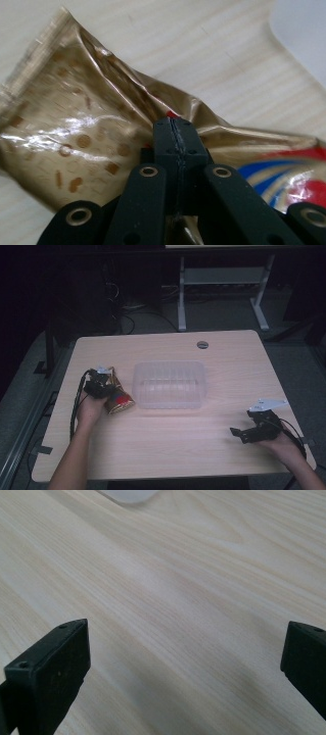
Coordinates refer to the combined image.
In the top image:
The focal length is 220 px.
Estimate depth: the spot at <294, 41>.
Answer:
14.3 cm.
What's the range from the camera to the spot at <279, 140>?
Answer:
10.1 cm.
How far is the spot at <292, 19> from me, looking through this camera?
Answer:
15.0 cm.
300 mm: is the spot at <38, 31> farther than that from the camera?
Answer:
No.
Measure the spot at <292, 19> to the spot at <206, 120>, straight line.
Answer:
10.7 cm.
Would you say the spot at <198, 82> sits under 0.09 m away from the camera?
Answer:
No.
